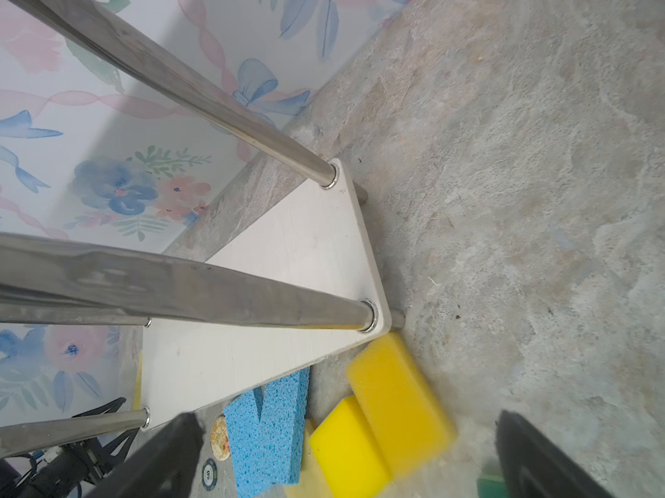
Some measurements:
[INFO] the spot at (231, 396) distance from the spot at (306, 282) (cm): 18
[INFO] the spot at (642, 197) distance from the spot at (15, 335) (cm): 111
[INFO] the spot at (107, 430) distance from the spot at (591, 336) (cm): 63
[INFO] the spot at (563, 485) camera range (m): 0.06
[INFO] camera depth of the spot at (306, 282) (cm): 36
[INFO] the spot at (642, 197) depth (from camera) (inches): 9
